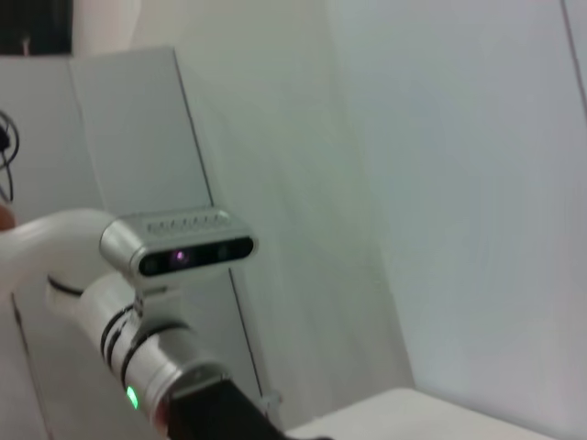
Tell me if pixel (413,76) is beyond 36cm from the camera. Yes
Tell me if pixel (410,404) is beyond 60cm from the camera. Yes
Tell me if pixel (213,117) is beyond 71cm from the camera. Yes
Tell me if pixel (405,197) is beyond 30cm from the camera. Yes
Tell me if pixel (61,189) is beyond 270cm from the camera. No
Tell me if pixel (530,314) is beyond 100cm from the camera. No
